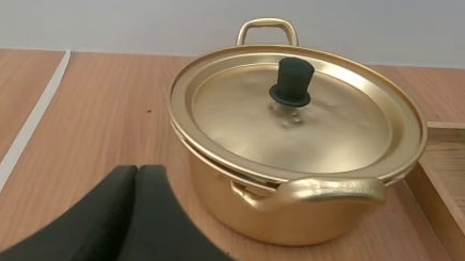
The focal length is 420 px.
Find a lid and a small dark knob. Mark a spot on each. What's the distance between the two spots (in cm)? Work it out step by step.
Lid: pixel (281, 113), depth: about 27.1 cm
Small dark knob: pixel (294, 72), depth: about 27.0 cm
Difference in the image plane: about 2.8 cm
Depth difference = 27.1 - 27.0 = 0.1 cm
Distance = sqrt(difference in the image plane^2 + depth difference^2) = sqrt(2.8^2 + 0.1^2) = 2.8 cm
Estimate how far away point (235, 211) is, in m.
0.26
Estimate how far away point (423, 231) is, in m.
0.29
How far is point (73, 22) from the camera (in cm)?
48.6
